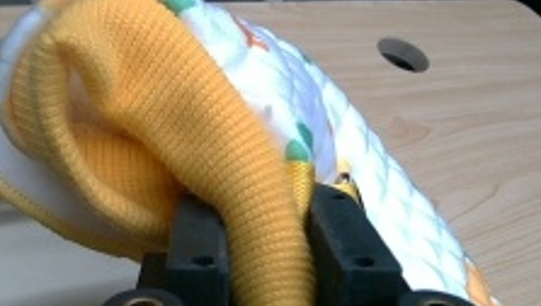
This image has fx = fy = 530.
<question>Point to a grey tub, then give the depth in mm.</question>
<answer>I can't answer that: there isn't a grey tub in the photo.</answer>
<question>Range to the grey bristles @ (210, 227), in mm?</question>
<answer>This photo doesn't show any grey bristles.</answer>
